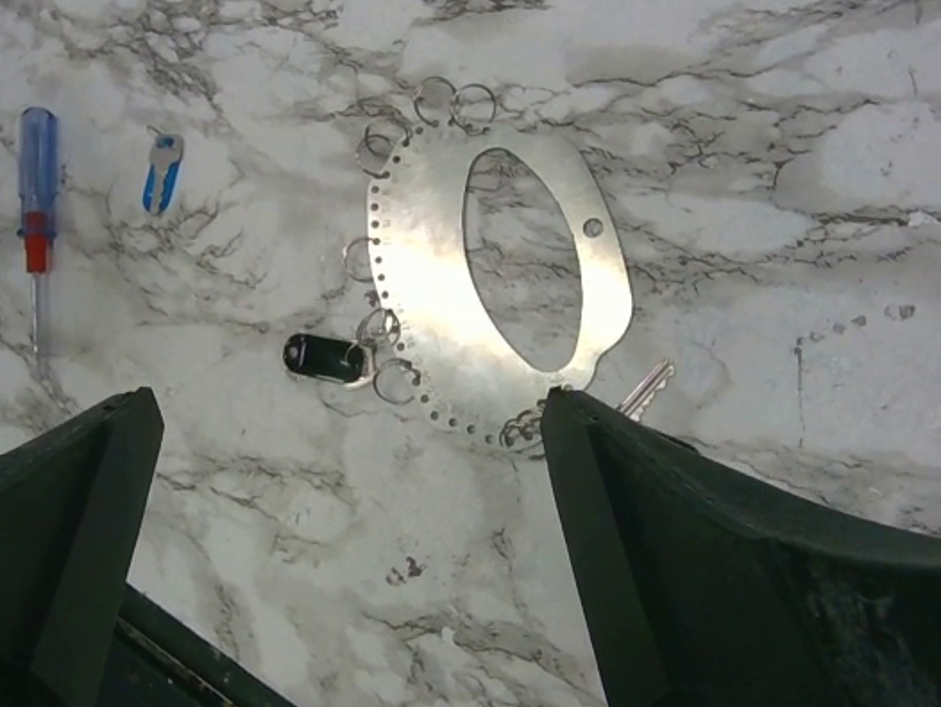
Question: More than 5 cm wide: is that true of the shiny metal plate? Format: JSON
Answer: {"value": true}

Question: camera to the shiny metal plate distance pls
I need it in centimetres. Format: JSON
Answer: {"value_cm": 33.5}

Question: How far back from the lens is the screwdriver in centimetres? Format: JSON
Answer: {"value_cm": 48.6}

